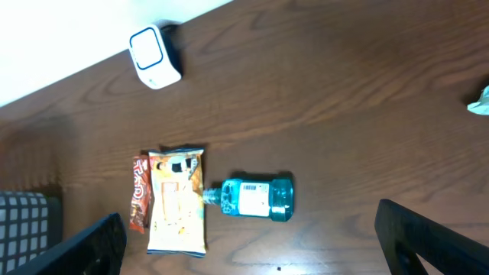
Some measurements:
Compared with the fingertips, the bottle @ (247, 198) sits off to the side by 0.7 centimetres right.
The range from the camera to the bottle @ (247, 198) is 46.7 centimetres.
